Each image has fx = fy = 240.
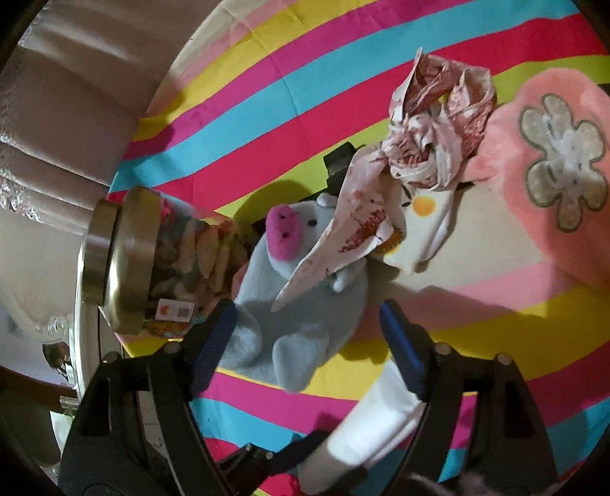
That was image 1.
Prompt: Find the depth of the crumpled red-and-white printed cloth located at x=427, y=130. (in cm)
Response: Approx. 9.5 cm.

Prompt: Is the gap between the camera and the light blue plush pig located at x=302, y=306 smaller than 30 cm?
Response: Yes.

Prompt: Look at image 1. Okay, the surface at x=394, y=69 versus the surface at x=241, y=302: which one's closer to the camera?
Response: The surface at x=241, y=302.

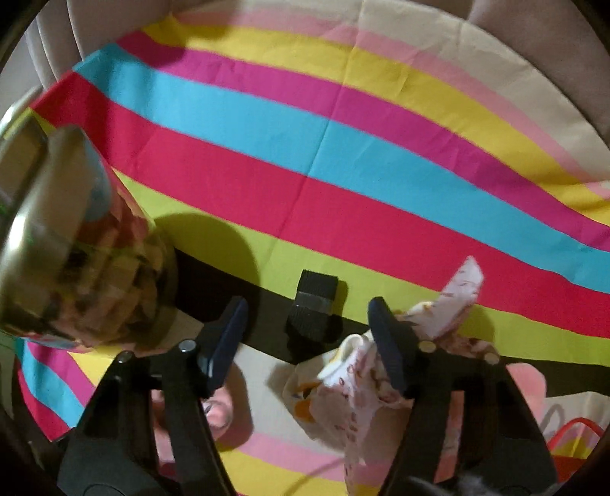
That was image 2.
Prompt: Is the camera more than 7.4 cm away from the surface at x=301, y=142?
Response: Yes.

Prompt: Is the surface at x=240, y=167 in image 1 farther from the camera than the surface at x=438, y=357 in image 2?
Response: Yes.

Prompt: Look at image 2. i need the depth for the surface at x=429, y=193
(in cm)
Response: Approx. 17.4 cm.

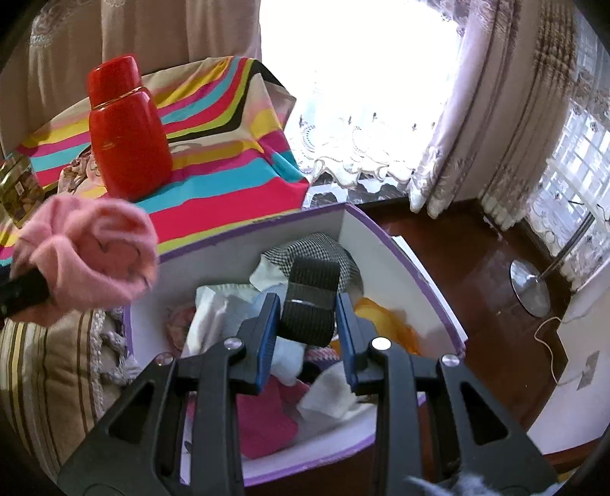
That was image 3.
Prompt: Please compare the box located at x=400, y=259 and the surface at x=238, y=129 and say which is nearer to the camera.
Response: The box located at x=400, y=259.

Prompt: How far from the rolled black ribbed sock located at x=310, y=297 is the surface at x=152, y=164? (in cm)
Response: Approx. 32.7 cm.

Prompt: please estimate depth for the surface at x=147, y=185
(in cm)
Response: Approx. 29.1 cm.

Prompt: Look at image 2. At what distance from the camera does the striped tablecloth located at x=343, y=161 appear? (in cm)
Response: Approx. 17.7 cm.

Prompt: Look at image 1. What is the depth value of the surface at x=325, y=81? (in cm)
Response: Approx. 22.1 cm.

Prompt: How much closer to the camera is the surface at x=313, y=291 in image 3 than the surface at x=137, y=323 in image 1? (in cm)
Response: 2.2 cm.

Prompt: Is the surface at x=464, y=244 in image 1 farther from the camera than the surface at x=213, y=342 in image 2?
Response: Yes.

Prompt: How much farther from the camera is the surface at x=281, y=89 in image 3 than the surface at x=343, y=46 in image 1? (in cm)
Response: 19.8 cm.

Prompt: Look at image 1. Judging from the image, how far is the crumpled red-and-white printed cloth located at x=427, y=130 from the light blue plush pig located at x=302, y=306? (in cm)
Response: Approx. 11.2 cm.

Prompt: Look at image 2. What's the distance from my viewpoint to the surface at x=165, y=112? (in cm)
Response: Approx. 18.4 cm.

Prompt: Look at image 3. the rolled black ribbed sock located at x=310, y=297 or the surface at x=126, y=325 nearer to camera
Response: The rolled black ribbed sock located at x=310, y=297.

